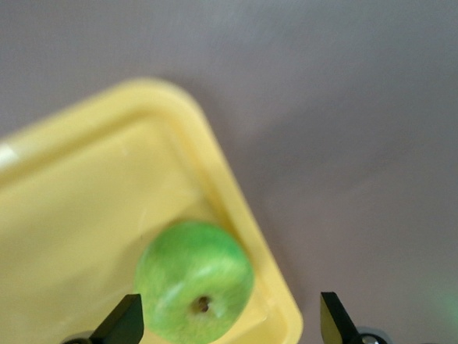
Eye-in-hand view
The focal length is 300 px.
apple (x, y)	(x=193, y=284)
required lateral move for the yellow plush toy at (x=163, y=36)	not in view
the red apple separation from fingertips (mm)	no red apple in view
